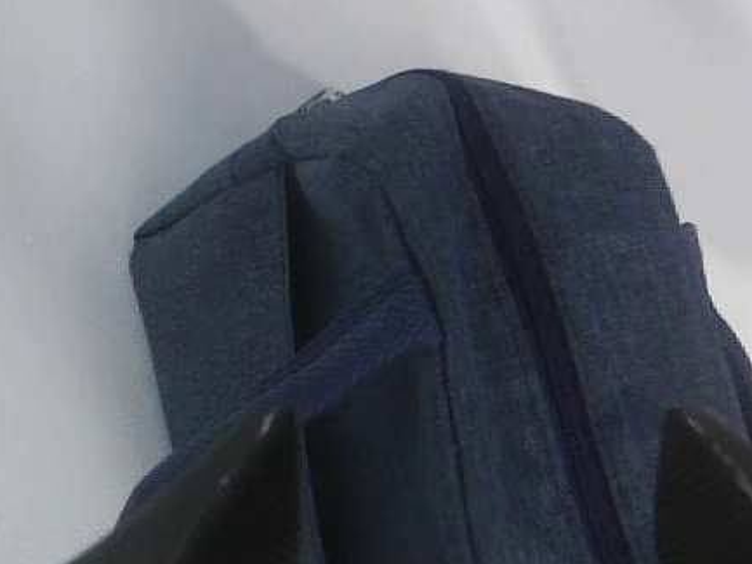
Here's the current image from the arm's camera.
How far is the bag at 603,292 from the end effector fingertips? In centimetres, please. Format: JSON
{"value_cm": 10}
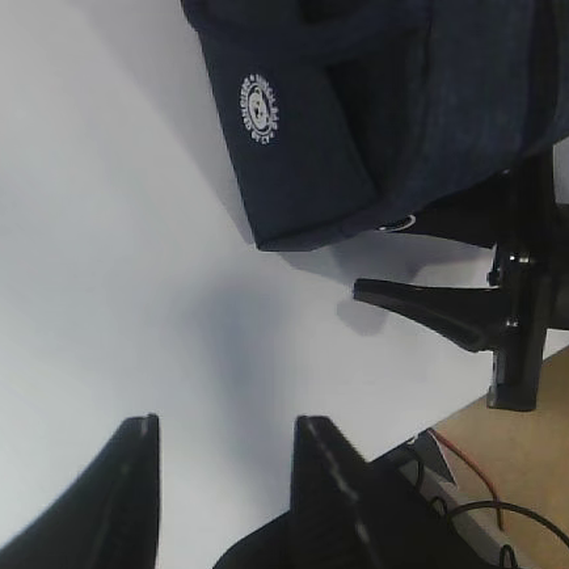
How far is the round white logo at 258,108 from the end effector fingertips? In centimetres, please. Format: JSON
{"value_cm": 24}
